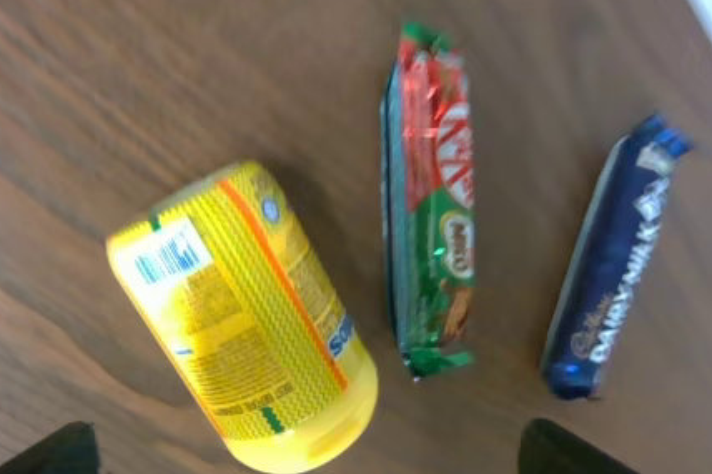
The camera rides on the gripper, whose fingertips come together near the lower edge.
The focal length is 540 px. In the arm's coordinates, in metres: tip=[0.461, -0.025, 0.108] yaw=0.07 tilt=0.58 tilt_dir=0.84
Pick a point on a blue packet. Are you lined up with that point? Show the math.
Blue packet: pixel (624, 218)
Spot straight below the gripper: (205, 379)
Error right in the image ≈ 0.216 m
Error up in the image ≈ 0.052 m
Image right, in the arm's axes = (cos(yaw), sin(yaw)) = (cos(0.07), sin(0.07)) = (0.998, 0.070)
Image up, in the arm's axes = (-sin(yaw), cos(yaw)) = (-0.070, 0.998)
Move = error right · image right + error up · image up = 0.216 · (0.998, 0.070) + 0.052 · (-0.070, 0.998) = (0.212, 0.067) m
Goal = tip + move = (0.461, -0.025) + (0.212, 0.067) = (0.673, 0.042) m
Distance to move = √(0.212² + 0.067²) = 0.222 m
Lined up (within 0.02 m)? 0.222 ≥ 0.02, so no
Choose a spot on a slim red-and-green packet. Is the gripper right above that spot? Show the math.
Slim red-and-green packet: pixel (428, 153)
Spot straight below the gripper: (205, 379)
Error right in the image ≈ 0.095 m
Error up in the image ≈ 0.075 m
Image right, in the arm's axes = (cos(yaw), sin(yaw)) = (cos(0.07), sin(0.07)) = (0.998, 0.070)
Image up, in the arm's axes = (-sin(yaw), cos(yaw)) = (-0.070, 0.998)
Move = error right · image right + error up · image up = 0.095 · (0.998, 0.070) + 0.075 · (-0.070, 0.998) = (0.090, 0.082) m
Goal = tip + move = (0.461, -0.025) + (0.090, 0.082) = (0.551, 0.057) m
Distance to move = √(0.090² + 0.082²) = 0.122 m
Lined up (within 0.02 m)? 0.122 ≥ 0.02, so no
